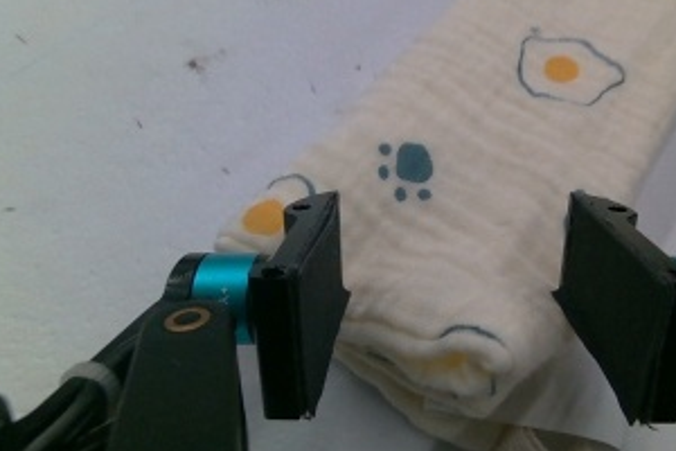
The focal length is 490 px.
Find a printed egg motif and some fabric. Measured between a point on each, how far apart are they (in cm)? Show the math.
Printed egg motif: at (568, 73), depth ≈ 14.0 cm
Fabric: at (517, 113), depth ≈ 13.2 cm
Difference across the image ≈ 2.1 cm
Depth difference = 14.0 - 13.2 = 0.8 cm
Total distance = √(difference across the image² + depth difference²) = √(2.1² + 0.8²) = 2.2 cm
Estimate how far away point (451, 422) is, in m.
0.100
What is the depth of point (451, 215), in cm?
10.2
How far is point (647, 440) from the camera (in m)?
0.110
